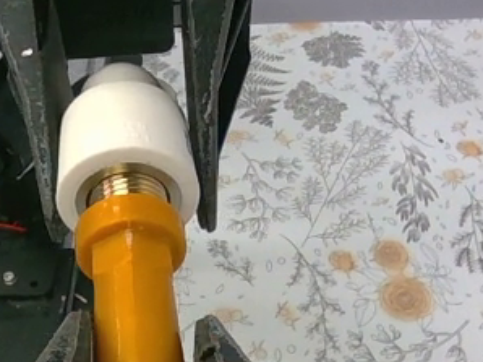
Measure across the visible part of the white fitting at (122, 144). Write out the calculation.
Real size ≈ 3.2 cm
Endpoints: (61, 147), (187, 141)
Size in pixels = √((187 - 61)² + (147 - 141)²) = 126 px
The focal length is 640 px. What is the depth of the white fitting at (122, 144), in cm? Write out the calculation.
Distance = focal length · real size / size in pixels = 640 · 3.2 / 126 = 16.3 cm
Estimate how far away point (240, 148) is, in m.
0.588
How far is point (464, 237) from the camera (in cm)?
50.9
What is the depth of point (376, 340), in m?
0.465
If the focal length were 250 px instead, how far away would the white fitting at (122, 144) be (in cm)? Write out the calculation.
Distance = focal length · real size / size in pixels = 250 · 3.2 / 126 = 6.3 cm
